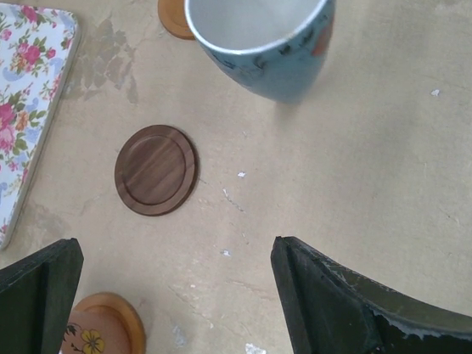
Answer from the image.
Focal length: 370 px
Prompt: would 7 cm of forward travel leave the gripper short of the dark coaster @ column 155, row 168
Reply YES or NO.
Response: YES

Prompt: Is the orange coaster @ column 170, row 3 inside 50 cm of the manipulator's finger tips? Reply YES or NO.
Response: YES

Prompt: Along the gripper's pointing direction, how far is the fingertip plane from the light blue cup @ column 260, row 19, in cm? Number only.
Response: 18.3

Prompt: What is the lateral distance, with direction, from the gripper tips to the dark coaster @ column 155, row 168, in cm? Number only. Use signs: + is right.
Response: -3.2

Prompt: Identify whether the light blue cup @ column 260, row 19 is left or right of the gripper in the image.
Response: right

